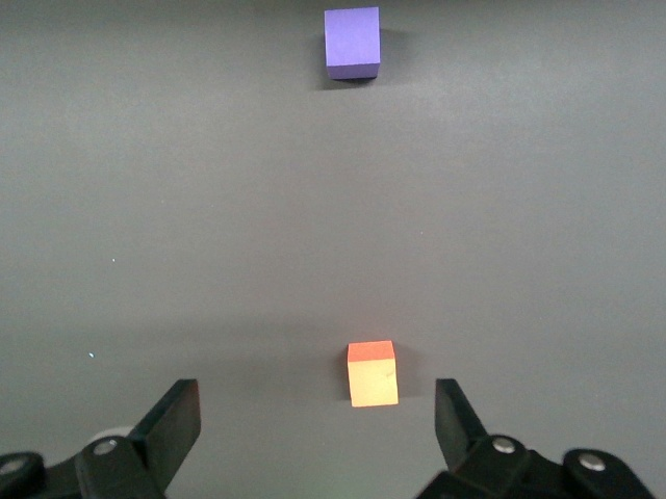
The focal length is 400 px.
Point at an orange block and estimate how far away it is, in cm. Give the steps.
Location: (370, 359)
Edge pixels: (369, 342), (374, 406)
Span in pixels = √((374 − 369)² + (406 − 342)²) = 64 px
Physical span ≈ 8.2 cm
Distance from the camera = focal length × physical span / span in pixels = 400 × 8.2 / 64 = 51.2 cm
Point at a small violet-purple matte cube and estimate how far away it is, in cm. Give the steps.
Location: (350, 28)
Edge pixels: (326, 44), (379, 42)
Span in pixels = √((379 − 326)² + (44 − 42)²) = 53 px
Physical span ≈ 6.0 cm
Distance from the camera = focal length × physical span / span in pixels = 400 × 6.0 / 53 = 45.3 cm
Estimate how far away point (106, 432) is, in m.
0.616
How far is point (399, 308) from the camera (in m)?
0.560
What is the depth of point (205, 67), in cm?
52.0
